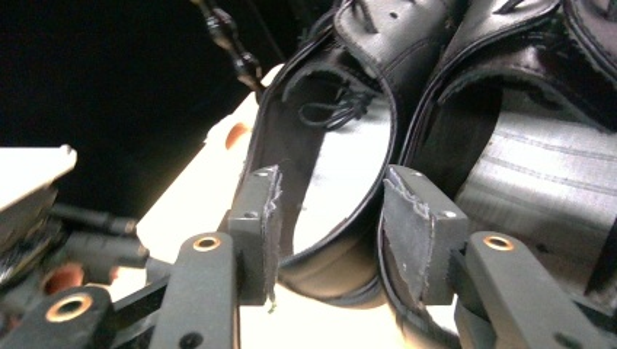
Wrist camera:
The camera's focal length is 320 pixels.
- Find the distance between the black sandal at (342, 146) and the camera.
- 20.8 cm from the camera.
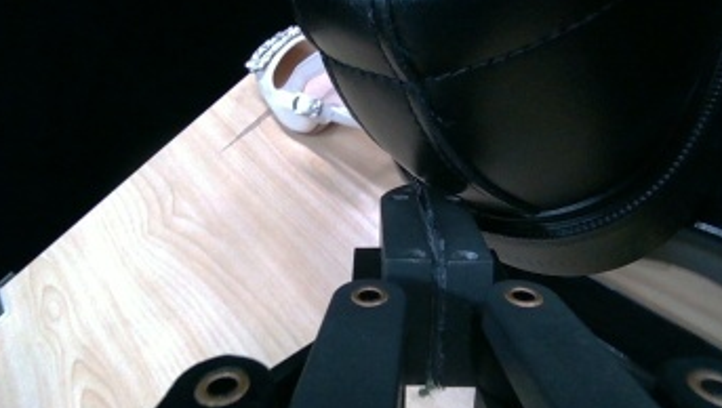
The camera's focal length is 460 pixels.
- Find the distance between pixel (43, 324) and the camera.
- 37.2 cm from the camera.
